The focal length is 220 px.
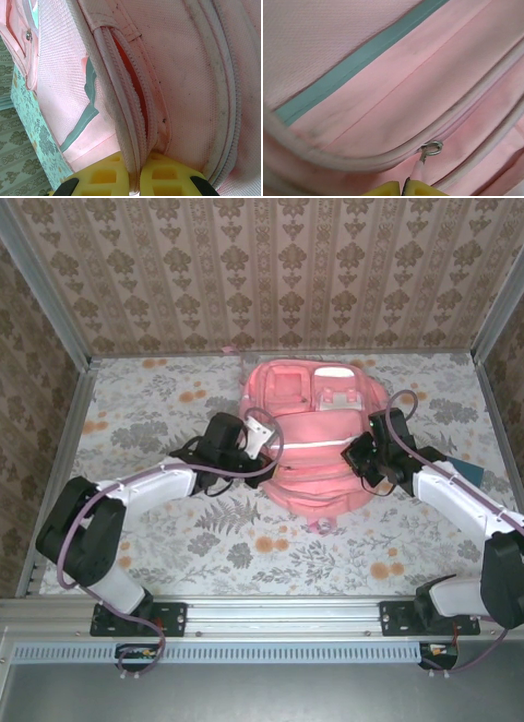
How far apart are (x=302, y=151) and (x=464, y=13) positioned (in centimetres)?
12.1

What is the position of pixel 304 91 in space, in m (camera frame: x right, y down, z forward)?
(-0.040, -0.003, 0.102)

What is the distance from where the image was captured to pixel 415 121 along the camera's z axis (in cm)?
11.0

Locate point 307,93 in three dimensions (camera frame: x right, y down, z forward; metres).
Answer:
(-0.039, -0.002, 0.102)

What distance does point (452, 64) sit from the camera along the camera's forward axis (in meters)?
0.125

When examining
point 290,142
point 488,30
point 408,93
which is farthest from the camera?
point 488,30

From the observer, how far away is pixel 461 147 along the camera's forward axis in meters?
0.119

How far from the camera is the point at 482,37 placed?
0.135 metres

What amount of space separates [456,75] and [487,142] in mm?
40

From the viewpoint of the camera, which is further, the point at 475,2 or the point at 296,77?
the point at 475,2

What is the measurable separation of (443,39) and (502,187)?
101mm

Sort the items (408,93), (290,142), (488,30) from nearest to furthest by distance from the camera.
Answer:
(290,142) → (408,93) → (488,30)

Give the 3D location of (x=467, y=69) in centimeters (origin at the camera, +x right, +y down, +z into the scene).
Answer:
(4.1, -1.5, 12.3)

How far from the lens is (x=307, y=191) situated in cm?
9.7

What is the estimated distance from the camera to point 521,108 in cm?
13.3

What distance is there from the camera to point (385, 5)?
125 mm

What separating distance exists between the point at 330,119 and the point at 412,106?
0.040 meters

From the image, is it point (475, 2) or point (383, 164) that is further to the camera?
point (475, 2)

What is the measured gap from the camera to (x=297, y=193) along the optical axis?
9.7cm

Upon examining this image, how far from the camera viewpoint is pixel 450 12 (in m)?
0.137

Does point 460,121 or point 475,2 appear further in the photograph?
point 475,2

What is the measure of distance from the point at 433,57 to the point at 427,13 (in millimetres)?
27
